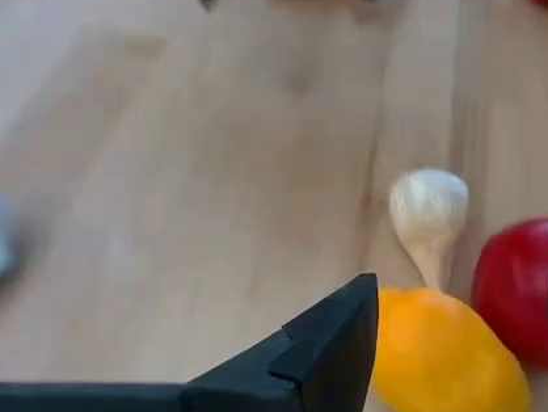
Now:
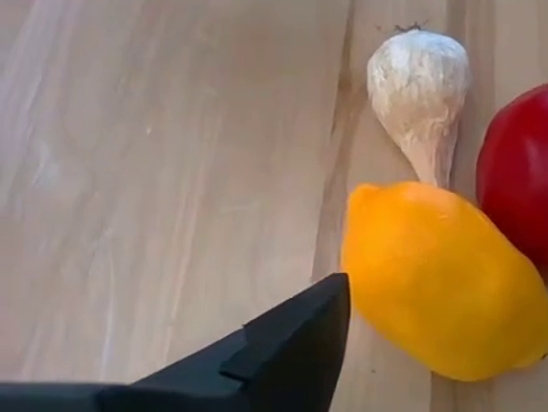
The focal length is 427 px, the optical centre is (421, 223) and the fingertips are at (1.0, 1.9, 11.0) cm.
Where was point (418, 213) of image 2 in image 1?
[430, 313]
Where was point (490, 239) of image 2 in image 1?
[485, 338]
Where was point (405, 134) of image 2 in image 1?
[418, 248]
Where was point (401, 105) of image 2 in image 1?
[417, 225]
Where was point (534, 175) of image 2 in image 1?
[518, 288]
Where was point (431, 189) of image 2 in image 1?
[440, 295]
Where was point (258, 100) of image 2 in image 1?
[296, 207]
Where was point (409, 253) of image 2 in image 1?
[423, 346]
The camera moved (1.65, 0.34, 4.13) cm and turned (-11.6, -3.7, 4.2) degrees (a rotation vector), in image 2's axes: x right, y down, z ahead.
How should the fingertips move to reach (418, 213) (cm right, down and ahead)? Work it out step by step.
In image 1: (430, 313)
Lens distortion: small
Corrected for the turn = (430, 313) rotated by (11.6, 3.7, -4.2) degrees = (461, 224)
Parallax in x = 461 − 418 = 43 px
Pixels from centre = 461 − 421 = 40 px
Depth = (focal length × move right − pixels from centre × move ahead) ÷ parallax = (427 × 1.65 − 40 × 4.13) ÷ 43 = (704.55 − 165.2) ÷ 43 = 539.35 ÷ 43 = 12.5 cm
Right of the camera = (x − centre x) × depth ÷ focal length = (418 − 421) × 12.5 ÷ 427 = -0.1 cm
Down from the camera = (y − centre y) × depth ÷ focal length = (213 − 223) × 12.5 ÷ 427 = -0.3 cm
From the fingertips = (right, down, depth) − fingertips = (-0.1, -0.3, 12.5) − (1.0, 1.9, 11.0) = (-1.1, -2.2, 1.5) cm
If I closed now, would that point be between the fingertips? no
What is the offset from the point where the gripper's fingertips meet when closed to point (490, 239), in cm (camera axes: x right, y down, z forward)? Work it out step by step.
In image 1: (485, 338)
Lens distortion: small
Corrected for the turn = (485, 338) rotated by (11.6, 3.7, -4.2) degrees = (516, 244)
Parallax in x = 516 − 490 = 26 px
Pixels from centre = 516 − 421 = 95 px
Depth = (focal length × move right − pixels from centre × move ahead) ÷ parallax = (427 × 1.65 − 95 × 4.13) ÷ 26 = (704.55 − 392.35) ÷ 26 = 312.2 ÷ 26 = 12.0 cm
Right of the camera = (x − centre x) × depth ÷ focal length = (490 − 421) × 12.0 ÷ 427 = 1.9 cm
Down from the camera = (y − centre y) × depth ÷ focal length = (239 − 223) × 12.0 ÷ 427 = 0.4 cm
From the fingertips = (right, down, depth) − fingertips = (1.9, 0.4, 12.0) − (1.0, 1.9, 11.0) = (0.9, -1.5, 1.0) cm
If I closed now, would that point be between the fingertips? maybe
